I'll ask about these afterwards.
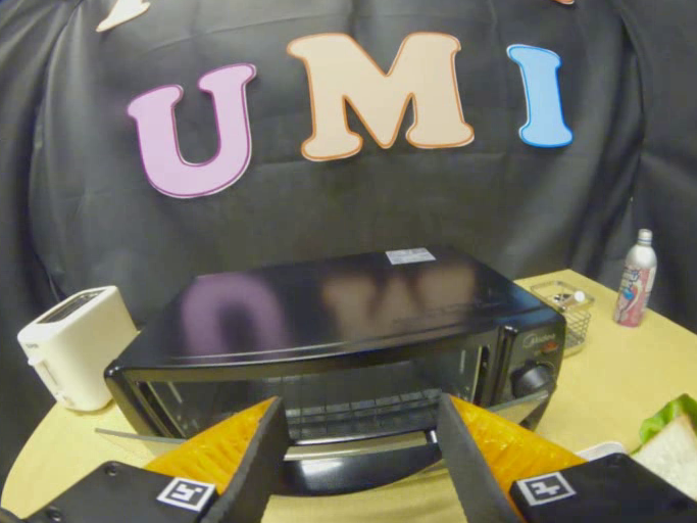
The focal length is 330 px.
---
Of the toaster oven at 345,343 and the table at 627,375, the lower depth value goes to the toaster oven.
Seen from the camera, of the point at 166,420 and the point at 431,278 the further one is the point at 431,278.
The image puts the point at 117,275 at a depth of 679 millimeters.
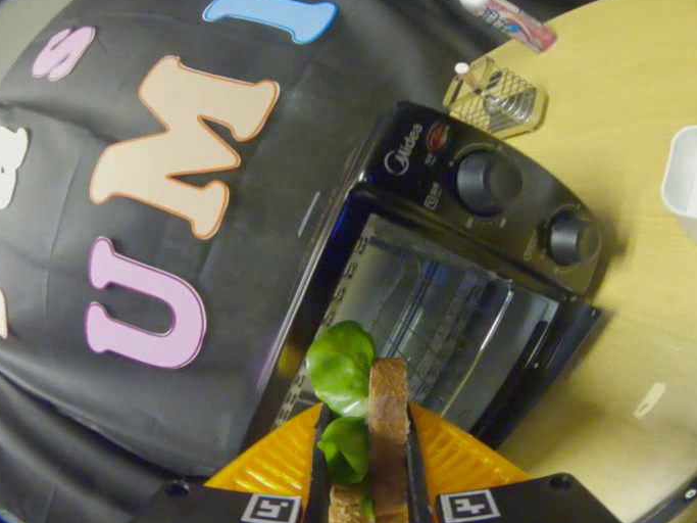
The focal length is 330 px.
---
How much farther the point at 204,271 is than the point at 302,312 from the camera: 494 millimeters.
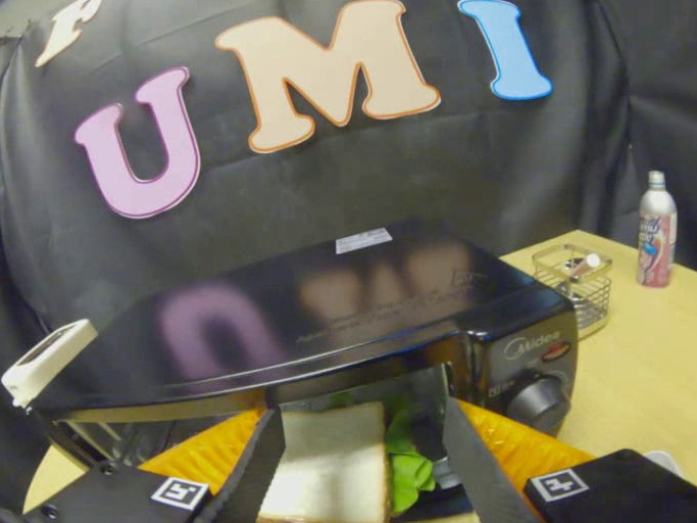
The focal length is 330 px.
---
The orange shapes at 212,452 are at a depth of 89 millimeters.
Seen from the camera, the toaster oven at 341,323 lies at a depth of 147 millimeters.
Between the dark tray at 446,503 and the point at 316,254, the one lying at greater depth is the point at 316,254.
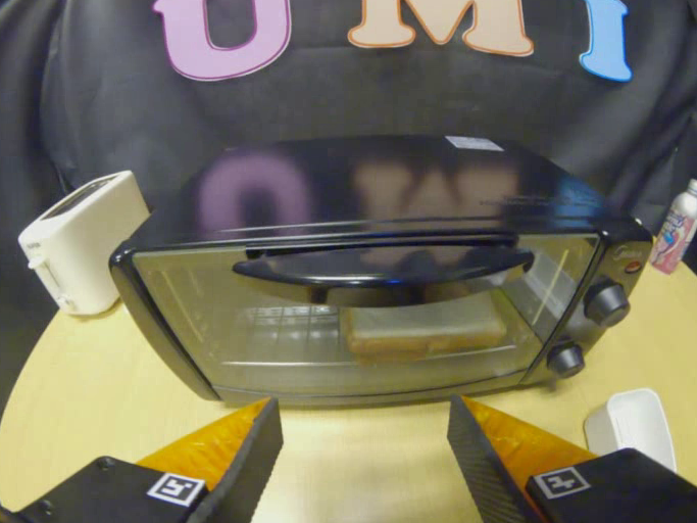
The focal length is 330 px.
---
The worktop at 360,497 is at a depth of 188 millimeters.
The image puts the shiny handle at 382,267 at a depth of 140 millimeters.
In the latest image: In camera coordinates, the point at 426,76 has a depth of 525 millimeters.
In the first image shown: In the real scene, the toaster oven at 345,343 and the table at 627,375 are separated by 435 millimeters, point to point.
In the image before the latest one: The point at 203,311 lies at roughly 214 millimeters from the camera.
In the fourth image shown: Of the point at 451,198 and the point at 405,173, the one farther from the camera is the point at 405,173.
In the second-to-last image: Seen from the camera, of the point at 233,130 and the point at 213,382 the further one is the point at 233,130.
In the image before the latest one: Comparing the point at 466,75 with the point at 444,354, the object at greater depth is the point at 466,75.
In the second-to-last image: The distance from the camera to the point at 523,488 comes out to 60 millimeters.
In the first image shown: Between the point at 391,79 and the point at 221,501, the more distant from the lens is the point at 391,79.
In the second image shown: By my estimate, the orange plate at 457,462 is 82 millimeters from the camera.
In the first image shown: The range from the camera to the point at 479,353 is 205 millimeters.
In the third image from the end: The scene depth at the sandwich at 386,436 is 101 millimeters.
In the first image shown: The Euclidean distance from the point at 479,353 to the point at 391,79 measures 629 millimeters.
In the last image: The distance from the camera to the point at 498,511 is 62 millimeters.
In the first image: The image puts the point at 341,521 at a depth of 205 millimeters.
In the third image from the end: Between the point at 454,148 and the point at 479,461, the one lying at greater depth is the point at 454,148.
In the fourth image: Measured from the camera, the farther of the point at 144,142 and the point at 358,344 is the point at 144,142.
